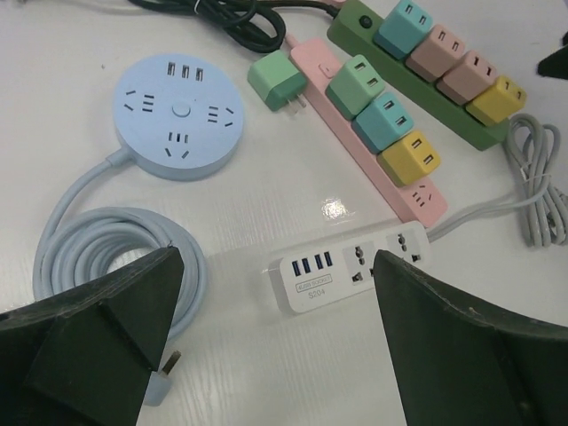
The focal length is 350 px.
nearer the camera, the spot at pixel (546, 125) or the spot at pixel (79, 255): The spot at pixel (79, 255)
the spot at pixel (25, 376) range from camera: 0.06 m
greater camera distance (the spot at pixel (524, 312), the spot at pixel (49, 23)): The spot at pixel (524, 312)
deeper of the spot at pixel (479, 137) and the spot at pixel (269, 106): The spot at pixel (479, 137)
